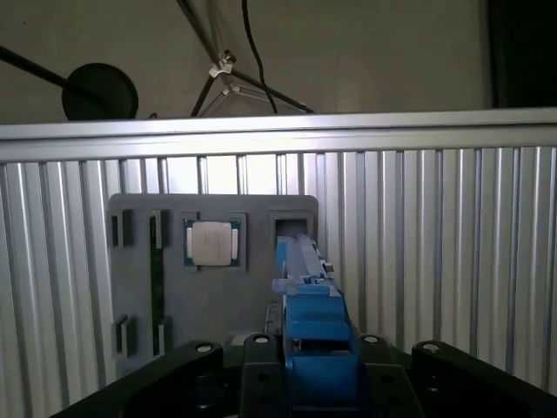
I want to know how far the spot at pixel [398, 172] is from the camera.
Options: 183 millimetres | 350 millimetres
350 millimetres

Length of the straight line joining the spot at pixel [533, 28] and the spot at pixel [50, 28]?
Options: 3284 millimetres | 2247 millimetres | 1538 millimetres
1538 millimetres

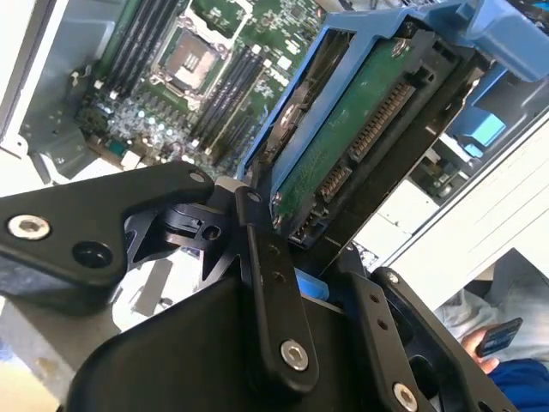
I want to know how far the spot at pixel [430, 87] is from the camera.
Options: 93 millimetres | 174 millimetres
93 millimetres

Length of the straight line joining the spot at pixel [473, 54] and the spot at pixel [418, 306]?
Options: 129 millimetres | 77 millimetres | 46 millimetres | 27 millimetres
77 millimetres

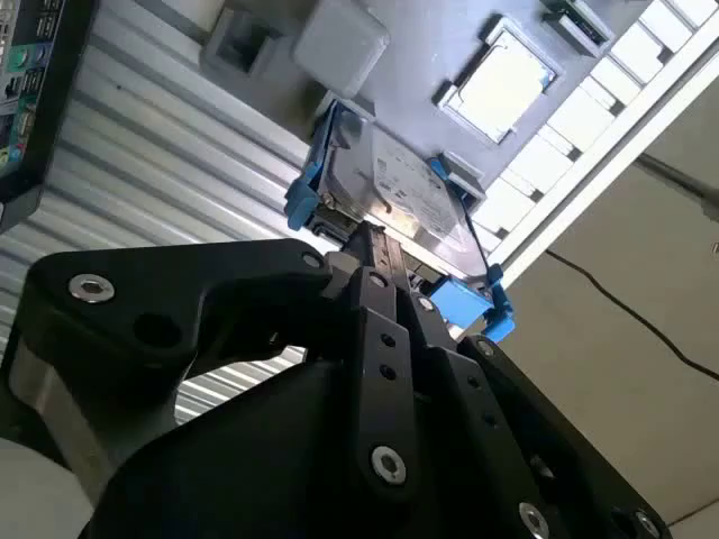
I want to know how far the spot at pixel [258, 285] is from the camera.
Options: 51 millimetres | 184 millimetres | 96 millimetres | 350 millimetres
96 millimetres

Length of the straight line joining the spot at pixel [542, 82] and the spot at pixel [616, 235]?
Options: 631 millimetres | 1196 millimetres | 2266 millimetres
1196 millimetres

